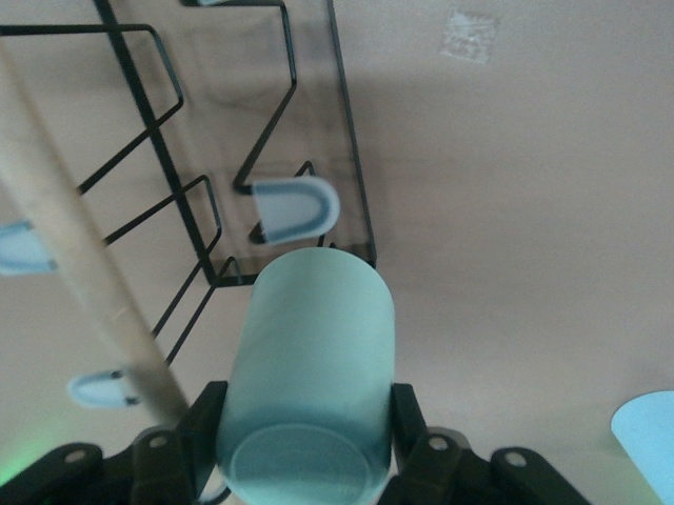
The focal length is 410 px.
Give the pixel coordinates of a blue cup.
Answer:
[649, 437]

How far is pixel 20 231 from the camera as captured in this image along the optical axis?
5.45 inches

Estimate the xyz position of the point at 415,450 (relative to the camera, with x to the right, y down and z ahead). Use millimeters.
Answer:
(20, 53, 109)

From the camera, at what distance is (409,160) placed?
0.266 m

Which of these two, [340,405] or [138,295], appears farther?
[138,295]

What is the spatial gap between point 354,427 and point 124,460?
6.4 cm

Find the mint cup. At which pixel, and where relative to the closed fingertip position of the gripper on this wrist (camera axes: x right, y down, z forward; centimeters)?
(310, 367), offset (0.1, -2.3, -3.3)

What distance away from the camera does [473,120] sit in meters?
0.250

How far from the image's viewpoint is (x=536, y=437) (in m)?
0.388

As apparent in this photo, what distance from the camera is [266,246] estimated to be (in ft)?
1.007

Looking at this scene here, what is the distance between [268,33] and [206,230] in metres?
0.143

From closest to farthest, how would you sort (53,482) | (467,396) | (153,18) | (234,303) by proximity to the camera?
(53,482) → (153,18) → (234,303) → (467,396)

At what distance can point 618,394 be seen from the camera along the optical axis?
1.149 feet

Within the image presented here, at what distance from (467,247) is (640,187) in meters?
0.114

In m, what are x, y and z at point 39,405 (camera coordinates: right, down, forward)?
(-0.321, 0.162, 0.432)

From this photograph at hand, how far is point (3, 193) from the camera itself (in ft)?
0.982

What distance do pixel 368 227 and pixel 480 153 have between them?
0.291 ft

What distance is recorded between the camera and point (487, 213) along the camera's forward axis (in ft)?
0.914

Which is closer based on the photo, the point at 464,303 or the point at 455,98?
the point at 455,98
